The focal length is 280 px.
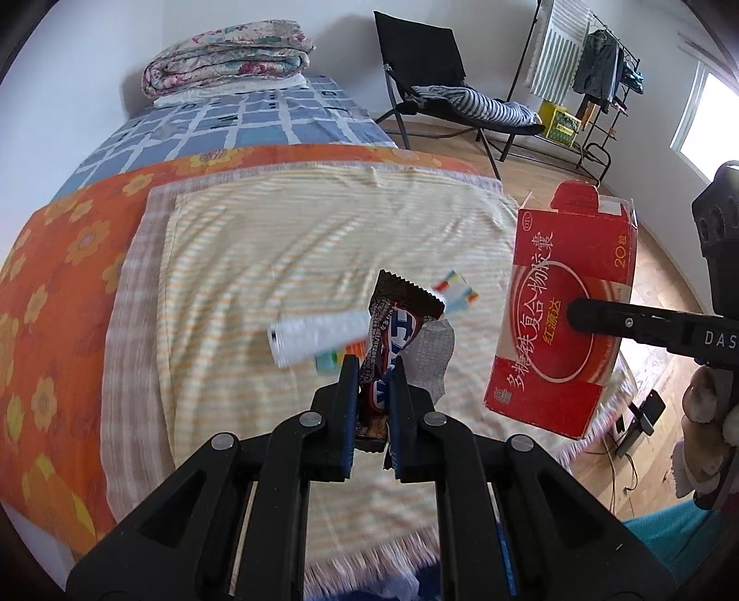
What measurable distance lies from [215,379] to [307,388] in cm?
7.8

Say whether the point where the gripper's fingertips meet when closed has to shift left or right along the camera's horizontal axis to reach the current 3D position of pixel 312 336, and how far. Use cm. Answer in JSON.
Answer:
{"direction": "left", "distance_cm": 4.8}

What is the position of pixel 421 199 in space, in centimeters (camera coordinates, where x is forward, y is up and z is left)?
(42.3, 14.4, -7.9)

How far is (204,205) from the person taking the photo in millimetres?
322

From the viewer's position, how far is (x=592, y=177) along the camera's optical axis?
205.6 cm

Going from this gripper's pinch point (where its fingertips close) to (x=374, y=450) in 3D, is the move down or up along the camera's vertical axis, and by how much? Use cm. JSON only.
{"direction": "down", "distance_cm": 3.1}

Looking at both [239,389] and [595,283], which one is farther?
[239,389]

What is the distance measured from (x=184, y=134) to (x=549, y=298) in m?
0.864

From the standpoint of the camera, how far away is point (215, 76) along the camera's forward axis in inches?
30.76

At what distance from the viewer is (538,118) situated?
961 millimetres

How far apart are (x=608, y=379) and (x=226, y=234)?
374 mm

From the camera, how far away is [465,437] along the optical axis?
68 mm

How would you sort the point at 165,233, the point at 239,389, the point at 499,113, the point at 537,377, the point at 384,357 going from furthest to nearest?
the point at 499,113 → the point at 165,233 → the point at 239,389 → the point at 537,377 → the point at 384,357

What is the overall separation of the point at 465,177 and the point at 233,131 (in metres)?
0.576

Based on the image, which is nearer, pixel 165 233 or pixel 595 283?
pixel 595 283

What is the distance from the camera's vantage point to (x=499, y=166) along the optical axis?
1500 millimetres

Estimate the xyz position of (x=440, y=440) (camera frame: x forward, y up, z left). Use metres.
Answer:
(0.069, -0.041, -0.019)

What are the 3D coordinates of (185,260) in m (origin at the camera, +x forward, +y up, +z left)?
(0.264, 0.034, 0.202)

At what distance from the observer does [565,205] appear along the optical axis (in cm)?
13.7

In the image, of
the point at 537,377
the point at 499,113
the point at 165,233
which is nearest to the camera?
the point at 537,377

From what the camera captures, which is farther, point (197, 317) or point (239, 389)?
point (197, 317)

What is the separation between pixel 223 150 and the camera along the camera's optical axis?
0.462 metres

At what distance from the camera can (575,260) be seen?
13.4cm

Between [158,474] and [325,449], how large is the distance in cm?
19.1

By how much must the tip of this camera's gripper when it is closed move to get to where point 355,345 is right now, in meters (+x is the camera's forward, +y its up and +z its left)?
(0.113, -0.011, 0.013)

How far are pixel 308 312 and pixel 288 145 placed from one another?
410 mm

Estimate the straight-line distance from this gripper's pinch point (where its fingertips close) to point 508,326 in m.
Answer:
0.097
